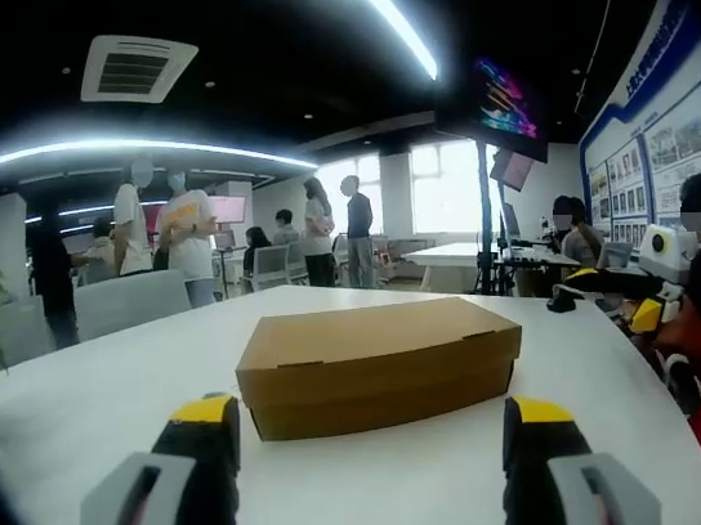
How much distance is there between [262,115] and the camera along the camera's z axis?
3149 mm

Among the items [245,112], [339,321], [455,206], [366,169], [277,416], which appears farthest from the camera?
[366,169]

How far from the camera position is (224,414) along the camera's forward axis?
3.36 inches

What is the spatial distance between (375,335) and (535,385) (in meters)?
0.226

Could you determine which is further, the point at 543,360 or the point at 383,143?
the point at 383,143

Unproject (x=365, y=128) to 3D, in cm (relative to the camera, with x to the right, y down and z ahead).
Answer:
(22.4, -229.5, 422.5)

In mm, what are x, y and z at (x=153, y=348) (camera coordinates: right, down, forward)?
(-427, 172, 451)

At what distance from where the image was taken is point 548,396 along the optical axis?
0.756ft

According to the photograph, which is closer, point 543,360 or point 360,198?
point 543,360

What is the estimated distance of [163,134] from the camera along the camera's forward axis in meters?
2.626

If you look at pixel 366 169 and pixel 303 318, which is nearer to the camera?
pixel 303 318

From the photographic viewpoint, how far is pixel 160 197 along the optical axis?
3.995 meters

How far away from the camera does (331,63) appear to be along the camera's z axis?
2.262 m

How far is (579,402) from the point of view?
0.659ft

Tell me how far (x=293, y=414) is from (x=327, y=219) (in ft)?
8.961

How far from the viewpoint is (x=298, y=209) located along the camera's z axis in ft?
18.486

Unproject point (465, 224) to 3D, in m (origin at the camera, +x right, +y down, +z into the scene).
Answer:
(1.975, -0.683, 4.372)

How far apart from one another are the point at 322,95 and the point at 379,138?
6.577ft

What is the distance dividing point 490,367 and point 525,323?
12.35 inches

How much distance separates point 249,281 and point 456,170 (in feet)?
12.395

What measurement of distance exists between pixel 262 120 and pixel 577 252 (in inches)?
153.25

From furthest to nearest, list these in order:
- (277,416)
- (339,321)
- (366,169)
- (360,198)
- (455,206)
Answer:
1. (366,169)
2. (455,206)
3. (360,198)
4. (339,321)
5. (277,416)

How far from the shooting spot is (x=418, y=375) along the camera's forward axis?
22.7 centimetres
